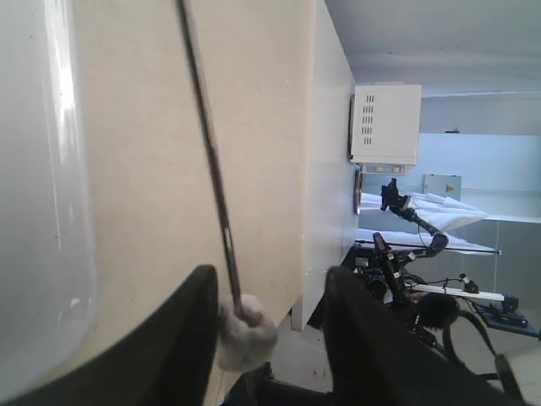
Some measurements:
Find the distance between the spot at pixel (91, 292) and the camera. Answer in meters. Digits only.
0.258
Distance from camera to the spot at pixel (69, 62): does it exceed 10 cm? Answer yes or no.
yes
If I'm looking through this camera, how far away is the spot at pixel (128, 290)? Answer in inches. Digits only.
11.9
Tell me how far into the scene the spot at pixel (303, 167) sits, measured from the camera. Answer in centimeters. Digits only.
86.9
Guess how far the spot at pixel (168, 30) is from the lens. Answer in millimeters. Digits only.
349
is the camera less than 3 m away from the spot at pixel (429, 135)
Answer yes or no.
no
